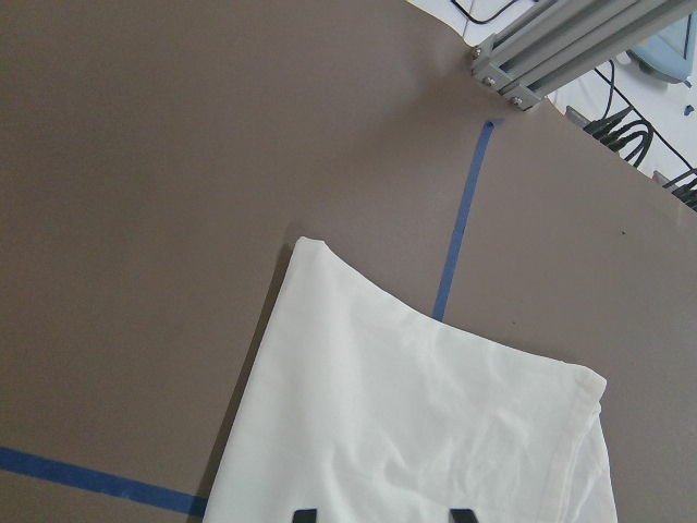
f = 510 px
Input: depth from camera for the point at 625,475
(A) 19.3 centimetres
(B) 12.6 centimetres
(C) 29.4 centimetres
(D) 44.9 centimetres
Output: D
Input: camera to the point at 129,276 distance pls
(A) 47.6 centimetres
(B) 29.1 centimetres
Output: B
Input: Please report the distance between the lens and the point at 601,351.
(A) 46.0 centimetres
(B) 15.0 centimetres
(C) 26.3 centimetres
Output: A
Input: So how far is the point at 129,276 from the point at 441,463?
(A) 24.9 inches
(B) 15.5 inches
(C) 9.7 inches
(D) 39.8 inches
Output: C
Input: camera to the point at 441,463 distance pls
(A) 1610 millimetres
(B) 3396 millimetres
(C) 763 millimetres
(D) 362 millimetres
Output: D
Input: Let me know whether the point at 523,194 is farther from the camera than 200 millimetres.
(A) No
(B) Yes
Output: B
